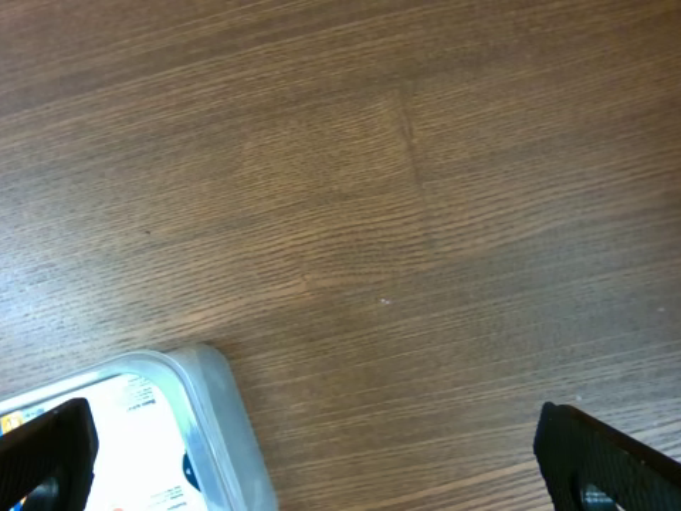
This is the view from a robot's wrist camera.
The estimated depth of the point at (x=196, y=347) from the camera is 25.6 centimetres.
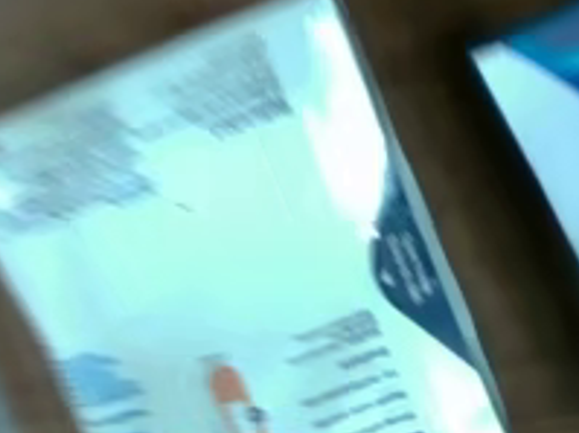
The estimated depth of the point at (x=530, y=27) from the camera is 16.9 centimetres.
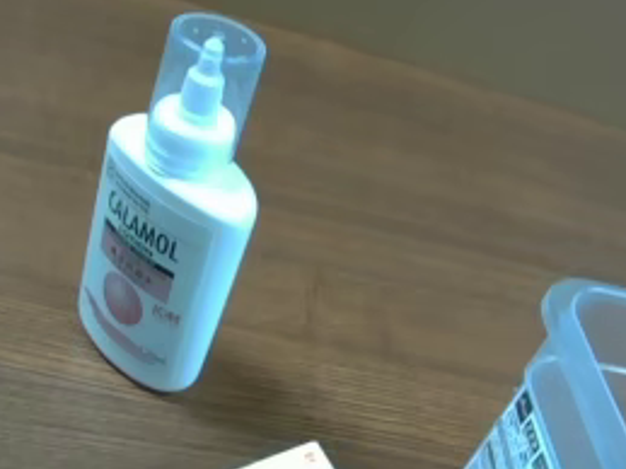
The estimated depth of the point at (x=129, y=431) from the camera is 28.3 centimetres.
